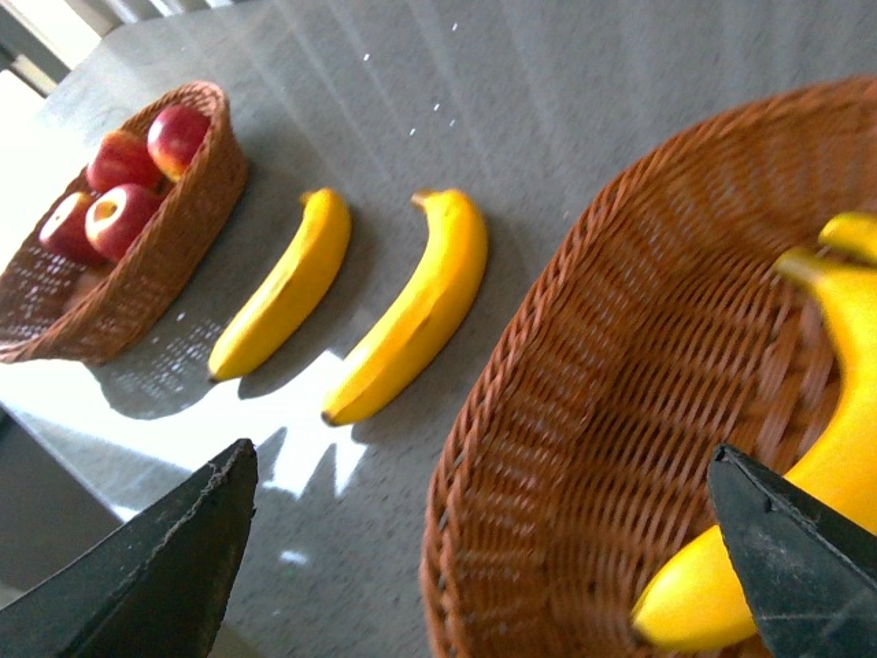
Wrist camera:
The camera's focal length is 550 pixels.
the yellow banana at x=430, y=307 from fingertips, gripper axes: left 0.5 inches, down 2.9 inches, forward 8.0 inches
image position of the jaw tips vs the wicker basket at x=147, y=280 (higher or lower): lower
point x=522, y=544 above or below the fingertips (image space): below
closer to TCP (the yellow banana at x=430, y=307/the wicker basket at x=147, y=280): the yellow banana
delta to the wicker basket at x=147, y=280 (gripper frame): left 9.9 inches, down 4.6 inches, forward 13.3 inches
